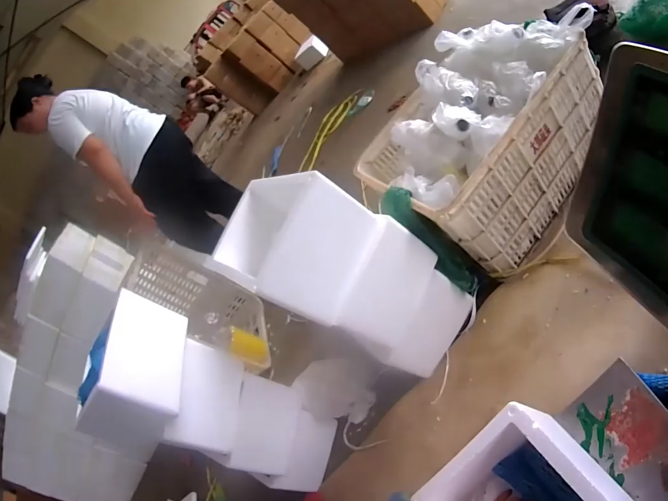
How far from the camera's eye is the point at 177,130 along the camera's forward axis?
1343mm

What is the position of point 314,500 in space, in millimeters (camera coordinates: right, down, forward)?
(-76, 678, 906)

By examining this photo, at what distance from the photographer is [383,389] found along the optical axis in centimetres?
92.3

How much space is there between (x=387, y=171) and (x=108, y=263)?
1344 mm

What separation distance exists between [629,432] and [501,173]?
1.766ft

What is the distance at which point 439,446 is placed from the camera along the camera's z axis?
726mm

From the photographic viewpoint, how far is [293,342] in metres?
1.479

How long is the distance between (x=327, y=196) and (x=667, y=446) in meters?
0.704

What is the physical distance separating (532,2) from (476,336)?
1496 mm

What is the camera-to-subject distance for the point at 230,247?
2.747 ft

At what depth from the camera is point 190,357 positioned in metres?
0.778

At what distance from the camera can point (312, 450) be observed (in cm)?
90.6

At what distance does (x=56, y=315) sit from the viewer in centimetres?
138.8

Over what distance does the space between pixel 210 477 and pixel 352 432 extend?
30.47 inches

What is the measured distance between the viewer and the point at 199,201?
1.400m

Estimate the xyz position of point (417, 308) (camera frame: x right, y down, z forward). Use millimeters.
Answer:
(173, 120, 788)

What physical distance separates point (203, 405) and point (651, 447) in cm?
86.1

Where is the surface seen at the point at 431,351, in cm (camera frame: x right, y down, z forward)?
(21.6, 22.7, 83.3)
